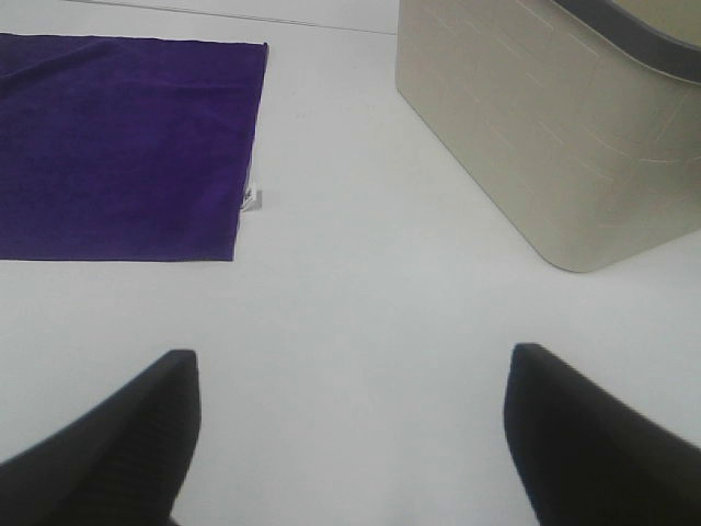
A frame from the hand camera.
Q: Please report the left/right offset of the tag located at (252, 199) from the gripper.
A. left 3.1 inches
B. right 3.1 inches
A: A. left 3.1 inches
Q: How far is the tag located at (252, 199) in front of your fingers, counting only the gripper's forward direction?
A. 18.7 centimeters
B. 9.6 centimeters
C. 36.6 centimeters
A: C. 36.6 centimeters
